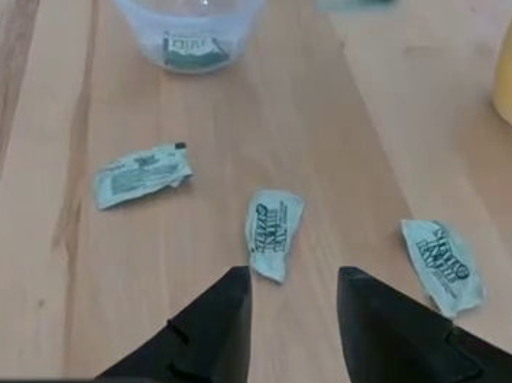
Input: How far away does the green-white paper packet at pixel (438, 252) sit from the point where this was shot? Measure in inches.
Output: In this image, the depth of the green-white paper packet at pixel (438, 252) is roughly 9.9 inches.
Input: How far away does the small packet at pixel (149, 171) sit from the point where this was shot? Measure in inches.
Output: In this image, the depth of the small packet at pixel (149, 171) is roughly 10.7 inches.
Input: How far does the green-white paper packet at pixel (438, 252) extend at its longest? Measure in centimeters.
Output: Taking its longest dimension, the green-white paper packet at pixel (438, 252) measures about 5.2 centimeters.
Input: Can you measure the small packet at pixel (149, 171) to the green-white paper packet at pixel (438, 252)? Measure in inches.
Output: From the small packet at pixel (149, 171) to the green-white paper packet at pixel (438, 252) it is 6.6 inches.
